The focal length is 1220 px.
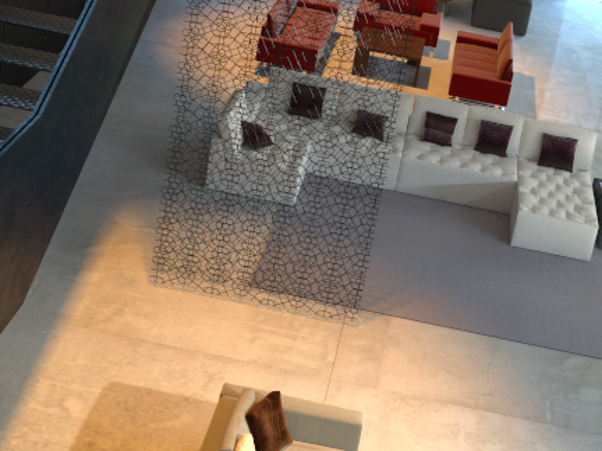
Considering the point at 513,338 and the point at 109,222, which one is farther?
the point at 109,222

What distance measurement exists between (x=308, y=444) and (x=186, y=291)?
106 inches

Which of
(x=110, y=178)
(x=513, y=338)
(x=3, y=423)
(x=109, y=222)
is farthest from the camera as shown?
(x=110, y=178)

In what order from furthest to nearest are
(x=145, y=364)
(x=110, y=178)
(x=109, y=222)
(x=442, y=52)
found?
(x=442, y=52), (x=110, y=178), (x=109, y=222), (x=145, y=364)

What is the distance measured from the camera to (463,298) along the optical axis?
11.8 m

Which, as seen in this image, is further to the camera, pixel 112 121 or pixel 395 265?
pixel 112 121

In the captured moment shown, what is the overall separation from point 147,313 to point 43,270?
3.58ft

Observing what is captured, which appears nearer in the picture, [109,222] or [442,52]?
[109,222]

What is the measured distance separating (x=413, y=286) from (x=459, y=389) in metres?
1.61

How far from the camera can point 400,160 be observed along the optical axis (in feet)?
44.3

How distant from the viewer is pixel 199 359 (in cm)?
1037

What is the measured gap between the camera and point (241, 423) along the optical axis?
28.0 feet

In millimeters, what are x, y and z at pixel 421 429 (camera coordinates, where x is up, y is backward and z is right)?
(-1592, -9961, 963)

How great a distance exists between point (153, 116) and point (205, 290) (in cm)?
382

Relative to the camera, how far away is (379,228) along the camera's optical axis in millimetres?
12841

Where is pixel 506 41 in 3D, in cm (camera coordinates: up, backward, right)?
(255, -1675, 286)

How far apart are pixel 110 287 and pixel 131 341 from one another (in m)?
0.84

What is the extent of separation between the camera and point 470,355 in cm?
1100

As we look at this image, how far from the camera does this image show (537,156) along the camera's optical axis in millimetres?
13967

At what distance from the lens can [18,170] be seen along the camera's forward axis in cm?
668

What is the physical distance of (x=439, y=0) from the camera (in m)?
19.8

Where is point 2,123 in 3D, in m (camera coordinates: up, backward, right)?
(1.15, -13.77, -3.28)

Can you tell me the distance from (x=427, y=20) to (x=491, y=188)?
5.13m
